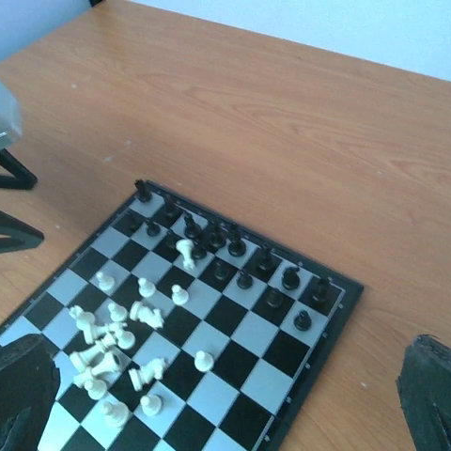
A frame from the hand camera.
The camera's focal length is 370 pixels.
To grasp the black pawn at (302,321), the jaws have to slide right.
Measured sideways from the fingers, the position of the board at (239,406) is 1.0cm right.
I need to move sideways to line up with the white pawn at (147,288), and the move is 7.8cm left.
Projected onto the approach axis, the distance from the fingertips to the black pawn at (302,321) comes to 18.2cm.
